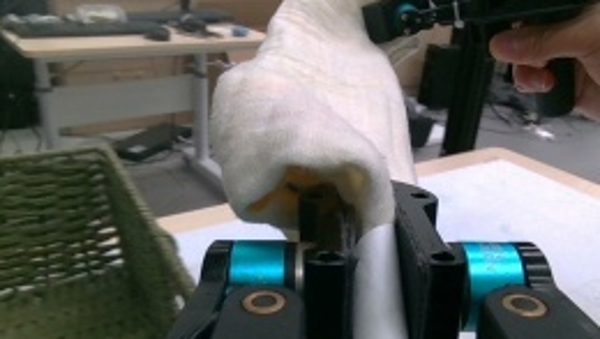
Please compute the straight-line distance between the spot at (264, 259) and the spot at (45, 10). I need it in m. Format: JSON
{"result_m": 1.98}
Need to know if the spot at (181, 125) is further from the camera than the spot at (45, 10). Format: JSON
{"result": true}
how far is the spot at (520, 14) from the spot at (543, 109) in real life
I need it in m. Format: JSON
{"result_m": 0.09}
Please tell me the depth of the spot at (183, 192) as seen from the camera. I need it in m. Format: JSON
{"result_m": 2.09}
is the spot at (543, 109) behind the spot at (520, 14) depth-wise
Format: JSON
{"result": true}
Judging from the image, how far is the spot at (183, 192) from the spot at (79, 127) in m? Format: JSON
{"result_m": 0.91}
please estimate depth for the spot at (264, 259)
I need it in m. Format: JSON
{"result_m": 0.08}
